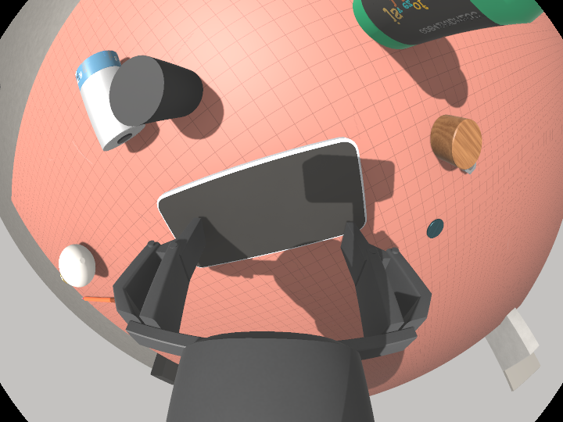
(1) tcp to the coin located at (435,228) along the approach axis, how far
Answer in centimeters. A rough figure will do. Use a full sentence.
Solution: Projected onto the approach axis, the distance from the fingertips to the coin located at (435,228) comes to 1 cm.
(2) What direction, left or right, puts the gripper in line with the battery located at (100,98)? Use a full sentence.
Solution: In the photo, the battery located at (100,98) is found to the left of the gripper.
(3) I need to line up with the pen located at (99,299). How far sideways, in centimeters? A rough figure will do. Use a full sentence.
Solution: Measured left/right from the fingertips, the pen located at (99,299) sits 27 cm left.
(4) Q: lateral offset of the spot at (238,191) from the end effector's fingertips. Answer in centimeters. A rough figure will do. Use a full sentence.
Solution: Measured left/right from the fingertips, the spot at (238,191) sits 2 cm left.
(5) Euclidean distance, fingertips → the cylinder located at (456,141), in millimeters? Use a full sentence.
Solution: Right now, the cylinder located at (456,141) is 139 mm from the gripper tips.
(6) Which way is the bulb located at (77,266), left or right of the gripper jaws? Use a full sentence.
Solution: Relative to my fingers, the bulb located at (77,266) is on my left.
